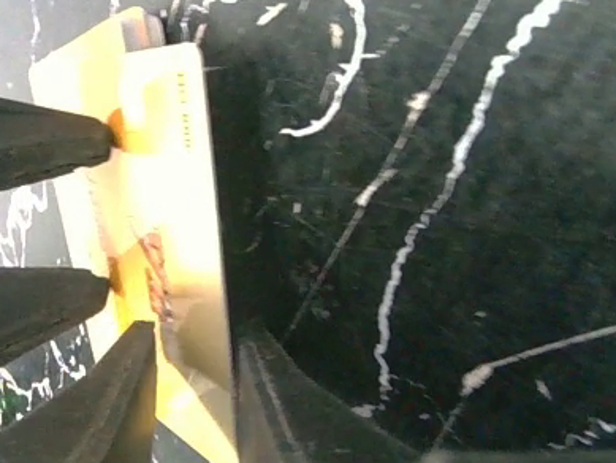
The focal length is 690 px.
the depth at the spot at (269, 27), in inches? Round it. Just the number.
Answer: 5
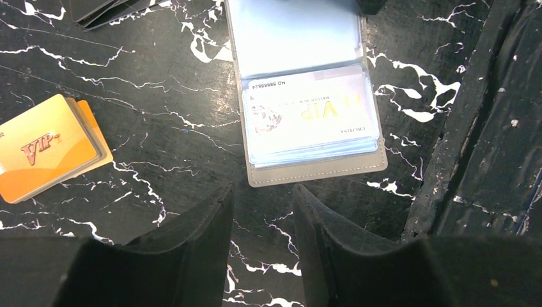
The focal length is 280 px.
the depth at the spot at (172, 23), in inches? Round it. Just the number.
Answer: 8
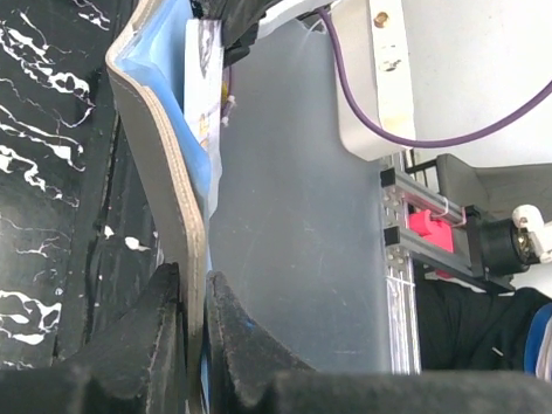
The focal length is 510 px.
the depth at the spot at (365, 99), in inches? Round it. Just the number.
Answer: 33
